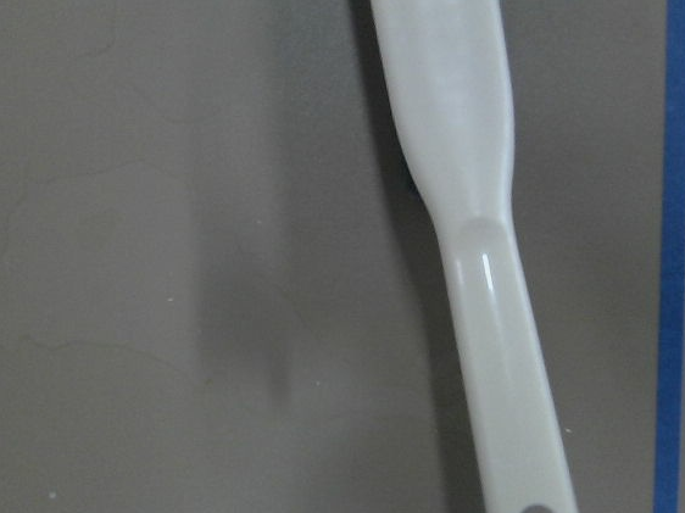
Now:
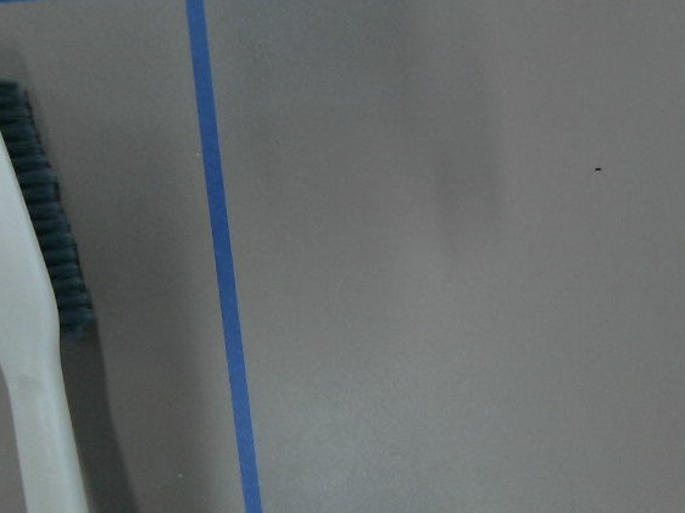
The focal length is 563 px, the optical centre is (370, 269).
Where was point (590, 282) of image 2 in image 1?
out of view
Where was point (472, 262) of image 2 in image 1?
out of view
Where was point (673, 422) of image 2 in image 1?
out of view
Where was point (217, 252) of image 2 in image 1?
[668, 107]
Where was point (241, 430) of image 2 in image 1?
[666, 374]
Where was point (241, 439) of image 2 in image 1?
[664, 387]
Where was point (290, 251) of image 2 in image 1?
out of view
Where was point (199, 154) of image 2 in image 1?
out of view
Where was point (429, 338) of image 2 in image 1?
out of view
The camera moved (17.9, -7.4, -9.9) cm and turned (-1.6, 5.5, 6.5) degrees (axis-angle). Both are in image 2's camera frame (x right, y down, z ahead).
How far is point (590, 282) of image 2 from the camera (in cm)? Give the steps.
Same point in image 1: out of view, so can't triangulate
Depth ≈ 35.1 cm
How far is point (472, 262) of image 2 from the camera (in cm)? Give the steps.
Same point in image 1: out of view, so can't triangulate
Depth ≈ 34.5 cm
